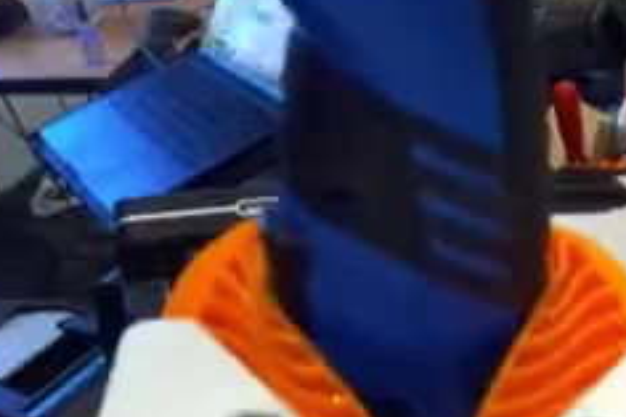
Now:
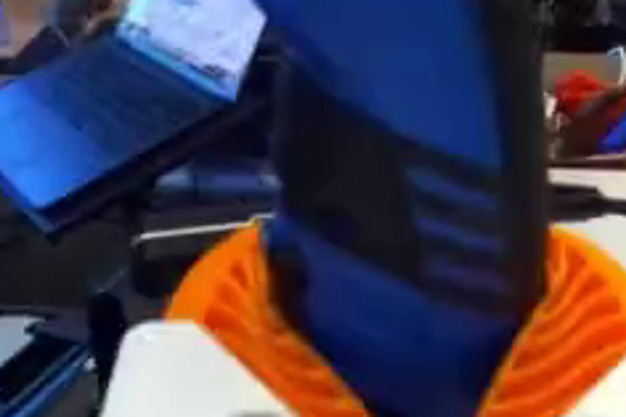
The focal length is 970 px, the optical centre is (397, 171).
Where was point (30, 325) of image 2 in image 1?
[61, 321]
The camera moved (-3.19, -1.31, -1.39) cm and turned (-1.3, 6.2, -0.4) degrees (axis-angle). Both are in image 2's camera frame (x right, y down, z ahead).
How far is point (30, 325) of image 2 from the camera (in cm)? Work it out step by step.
In image 1: (61, 321)
Lens distortion: small
With the camera's turn undone = (61, 321) rotated by (1.3, -6.2, 0.4) degrees = (-61, 302)
Disparity in x = -61 - 30 = -91 px
Pixels from centre = -61 - 397 = -458 px
Depth = (focal length * move right - pixels from centre * move ahead) / disparity = (970 * (-3.19) - (-458) * (-1.39)) / (-91) = (-3094.3 - 636.62) / (-91) = -3730.92 / (-91) = 41.0 cm
